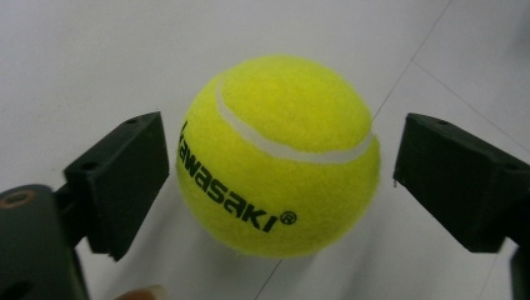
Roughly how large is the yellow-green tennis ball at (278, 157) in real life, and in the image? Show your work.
Physical size ~ 5.6 cm
Edges: (267, 255), (290, 56)
Size in the image = sqrt((290 - 267)**2 + (255 - 56)**2) = 200 px
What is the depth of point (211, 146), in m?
0.067
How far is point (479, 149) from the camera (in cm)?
6.8
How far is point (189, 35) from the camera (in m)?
0.135
